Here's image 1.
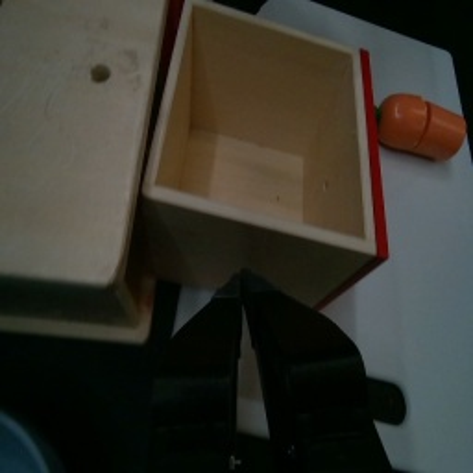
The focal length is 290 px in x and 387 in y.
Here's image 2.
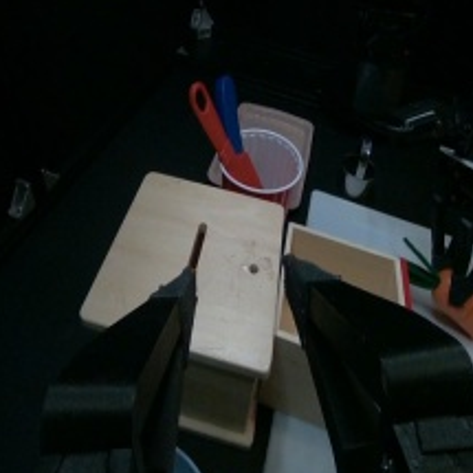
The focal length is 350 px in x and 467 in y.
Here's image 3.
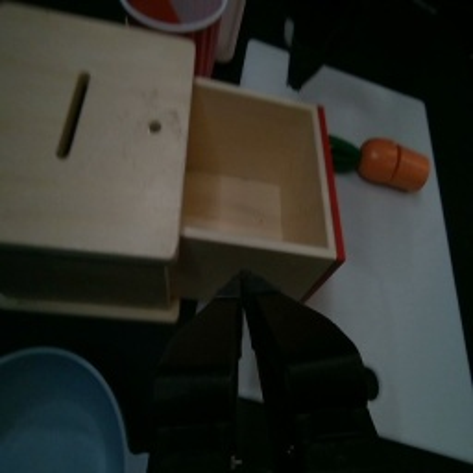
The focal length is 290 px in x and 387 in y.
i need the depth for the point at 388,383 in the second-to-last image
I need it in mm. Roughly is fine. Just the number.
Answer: 72
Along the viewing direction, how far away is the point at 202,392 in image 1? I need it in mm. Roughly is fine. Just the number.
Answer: 70
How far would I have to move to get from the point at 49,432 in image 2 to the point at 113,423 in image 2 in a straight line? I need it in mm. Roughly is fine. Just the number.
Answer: 13
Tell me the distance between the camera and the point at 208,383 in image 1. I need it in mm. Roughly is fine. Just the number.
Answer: 70
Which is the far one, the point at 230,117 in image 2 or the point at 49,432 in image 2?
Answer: point at 230,117 in image 2
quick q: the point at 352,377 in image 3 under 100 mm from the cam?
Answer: yes
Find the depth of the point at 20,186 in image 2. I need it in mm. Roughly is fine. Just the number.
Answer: 467
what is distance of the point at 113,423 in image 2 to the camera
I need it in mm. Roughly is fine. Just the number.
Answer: 70
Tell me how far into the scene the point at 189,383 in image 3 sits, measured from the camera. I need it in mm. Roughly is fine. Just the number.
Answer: 70
